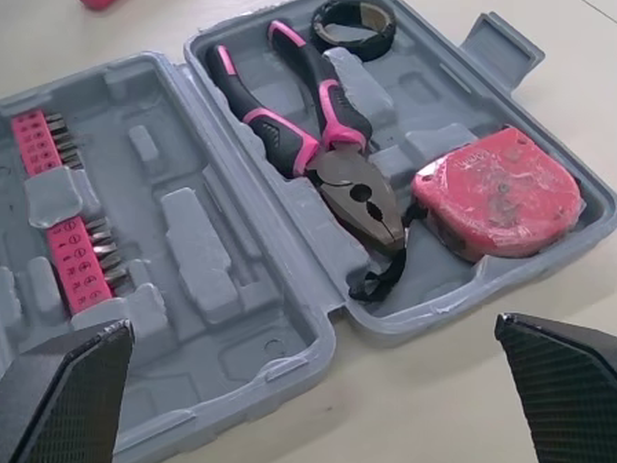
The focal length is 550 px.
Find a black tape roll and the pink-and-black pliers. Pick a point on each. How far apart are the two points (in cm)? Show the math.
Black tape roll: at (364, 14), depth ~ 30.2 cm
Pink-and-black pliers: at (354, 189), depth ~ 23.3 cm
Difference in the image plane ~ 11.2 cm
Depth difference = 30.2 - 23.3 = 6.9 cm
Distance = sqrt(difference in the image plane**2 + depth difference**2) = sqrt(11.2**2 + 6.9**2) = 13.2 cm
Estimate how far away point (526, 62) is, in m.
0.246
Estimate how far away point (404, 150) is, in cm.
24.5
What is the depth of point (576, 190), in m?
0.213
